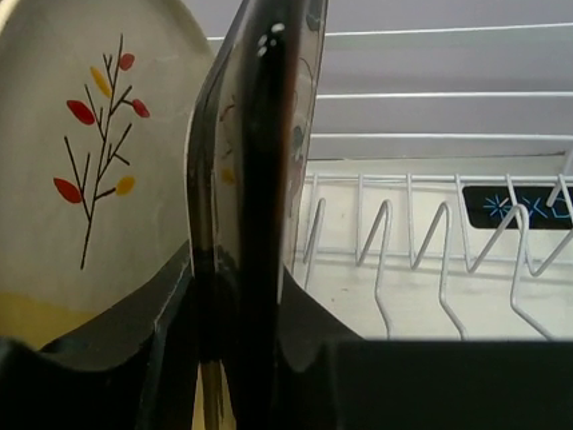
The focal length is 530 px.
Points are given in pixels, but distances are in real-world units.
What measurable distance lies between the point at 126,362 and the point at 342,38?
0.256 m

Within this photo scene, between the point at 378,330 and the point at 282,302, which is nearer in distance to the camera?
the point at 282,302

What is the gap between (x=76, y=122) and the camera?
0.539 feet

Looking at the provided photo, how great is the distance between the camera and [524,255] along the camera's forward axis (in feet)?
1.028

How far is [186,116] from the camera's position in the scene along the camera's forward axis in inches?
9.47

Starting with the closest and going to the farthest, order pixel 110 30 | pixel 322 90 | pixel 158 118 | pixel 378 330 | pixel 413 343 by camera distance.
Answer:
pixel 413 343 < pixel 110 30 < pixel 158 118 < pixel 378 330 < pixel 322 90

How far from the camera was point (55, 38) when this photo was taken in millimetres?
153

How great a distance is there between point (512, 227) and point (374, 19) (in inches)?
5.98

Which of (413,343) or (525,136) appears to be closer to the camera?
(413,343)

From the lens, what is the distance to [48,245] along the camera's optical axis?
5.85 inches

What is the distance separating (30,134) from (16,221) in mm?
25

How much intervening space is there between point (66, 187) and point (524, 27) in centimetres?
23.4

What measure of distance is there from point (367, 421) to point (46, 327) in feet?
0.441

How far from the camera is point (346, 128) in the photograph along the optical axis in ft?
1.208

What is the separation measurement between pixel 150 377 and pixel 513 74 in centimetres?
32.8

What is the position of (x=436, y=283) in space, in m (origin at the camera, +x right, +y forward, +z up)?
(0.085, 0.307, -0.039)

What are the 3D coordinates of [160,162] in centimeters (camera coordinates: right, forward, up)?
(-5.3, 21.6, 2.2)

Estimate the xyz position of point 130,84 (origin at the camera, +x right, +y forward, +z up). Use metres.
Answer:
(-0.061, 0.197, 0.050)

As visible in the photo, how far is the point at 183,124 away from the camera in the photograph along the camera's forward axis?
0.239 meters

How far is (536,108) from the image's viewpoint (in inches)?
13.75

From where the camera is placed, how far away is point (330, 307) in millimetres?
300

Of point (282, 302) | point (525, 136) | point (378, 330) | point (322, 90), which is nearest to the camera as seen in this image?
point (282, 302)

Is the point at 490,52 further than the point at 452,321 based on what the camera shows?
Yes
